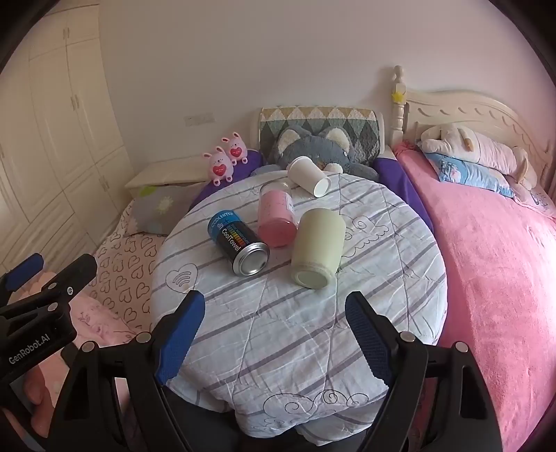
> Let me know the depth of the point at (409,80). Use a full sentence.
The depth at the point at (409,80) is 78.0 centimetres.
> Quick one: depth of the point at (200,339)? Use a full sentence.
The estimated depth of the point at (200,339) from the camera is 25.8 centimetres.
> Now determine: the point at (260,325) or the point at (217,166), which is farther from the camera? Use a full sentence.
Out of the point at (260,325) and the point at (217,166), the one further from the camera is the point at (217,166).
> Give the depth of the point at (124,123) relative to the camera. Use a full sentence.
The estimated depth of the point at (124,123) from the camera is 140.6 centimetres.
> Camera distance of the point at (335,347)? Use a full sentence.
Relative to the camera, the point at (335,347) sits at a depth of 23.1 centimetres.
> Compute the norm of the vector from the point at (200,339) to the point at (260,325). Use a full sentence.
The vector from the point at (200,339) to the point at (260,325) has a length of 8.5 centimetres.
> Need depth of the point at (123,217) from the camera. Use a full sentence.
The photo places the point at (123,217) at a depth of 130.0 centimetres.
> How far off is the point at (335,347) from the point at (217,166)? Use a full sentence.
Between the point at (217,166) and the point at (335,347), the distance is 81.3 centimetres.
